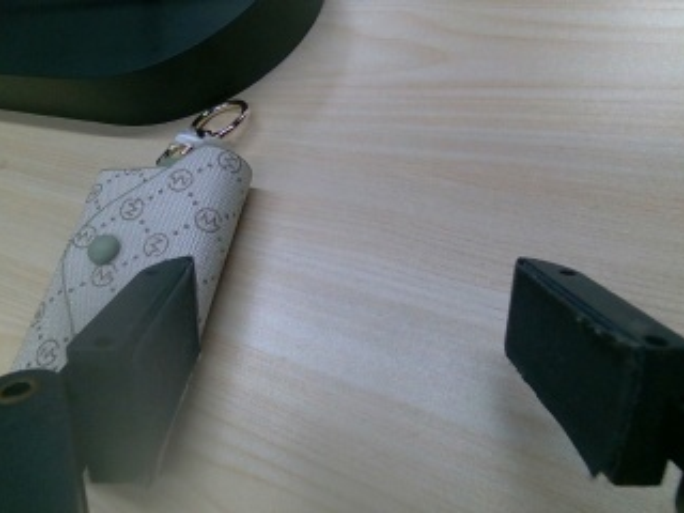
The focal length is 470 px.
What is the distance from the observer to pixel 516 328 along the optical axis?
0.313ft

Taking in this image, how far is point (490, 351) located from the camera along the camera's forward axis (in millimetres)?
131

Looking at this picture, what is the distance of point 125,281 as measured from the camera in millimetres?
140

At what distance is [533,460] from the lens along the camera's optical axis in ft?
0.383

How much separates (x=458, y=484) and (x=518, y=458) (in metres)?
0.016

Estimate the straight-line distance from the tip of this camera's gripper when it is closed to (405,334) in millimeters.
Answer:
35

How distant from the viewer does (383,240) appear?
155 millimetres

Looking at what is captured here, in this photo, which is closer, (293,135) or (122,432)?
(122,432)

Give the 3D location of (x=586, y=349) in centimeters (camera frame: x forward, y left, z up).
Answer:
(7.4, -3.7, -1.4)

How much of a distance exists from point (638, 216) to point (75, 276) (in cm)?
17.0

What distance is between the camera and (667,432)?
0.067 meters

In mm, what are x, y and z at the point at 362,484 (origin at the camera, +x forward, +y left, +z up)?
(123, -5, -60)

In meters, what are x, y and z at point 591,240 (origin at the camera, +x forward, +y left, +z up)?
(0.139, -0.072, 0.005)

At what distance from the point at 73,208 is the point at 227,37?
100mm

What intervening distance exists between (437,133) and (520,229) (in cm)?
4.8

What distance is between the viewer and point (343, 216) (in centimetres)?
16.3

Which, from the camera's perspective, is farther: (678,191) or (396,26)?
(396,26)

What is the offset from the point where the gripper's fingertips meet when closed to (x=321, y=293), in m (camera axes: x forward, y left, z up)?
(0.038, 0.008, -0.006)

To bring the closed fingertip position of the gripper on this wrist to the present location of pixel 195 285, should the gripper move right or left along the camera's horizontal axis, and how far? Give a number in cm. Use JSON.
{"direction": "left", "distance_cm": 3.5}

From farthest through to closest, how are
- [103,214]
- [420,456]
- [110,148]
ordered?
[110,148] → [103,214] → [420,456]

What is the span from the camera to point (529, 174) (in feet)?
0.503

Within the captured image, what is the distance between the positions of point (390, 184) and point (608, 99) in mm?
77

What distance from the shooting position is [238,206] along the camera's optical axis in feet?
0.532

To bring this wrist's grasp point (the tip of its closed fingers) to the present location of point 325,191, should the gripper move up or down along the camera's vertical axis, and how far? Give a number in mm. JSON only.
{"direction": "up", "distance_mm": 30}

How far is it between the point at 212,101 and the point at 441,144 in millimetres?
105

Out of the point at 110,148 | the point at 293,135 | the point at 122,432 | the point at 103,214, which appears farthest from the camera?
the point at 110,148

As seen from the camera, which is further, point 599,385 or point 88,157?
point 88,157
